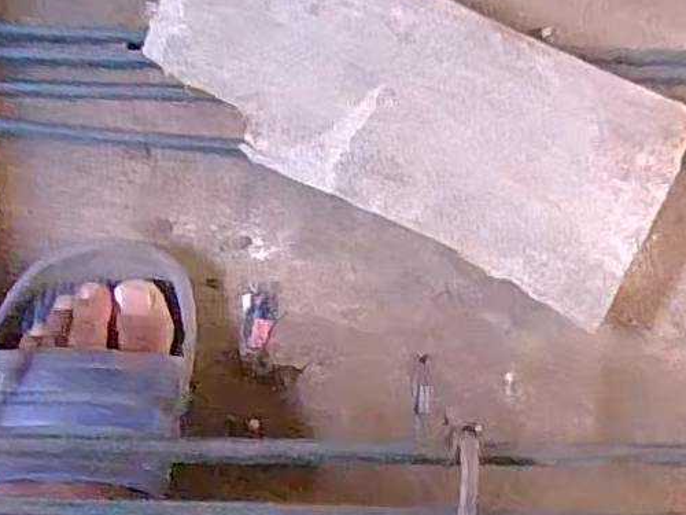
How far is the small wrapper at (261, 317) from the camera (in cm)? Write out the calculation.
Opposite edges: (259, 290), (258, 351)
Actual span ≈ 3.3 cm
Apparent span = √((259 - 258)² + (351 - 290)²) = 61 px
Focal length ≈ 800 px
Distance from the camera = focal length × actual span / apparent span = 800 × 3.3 / 61 = 43.3 cm
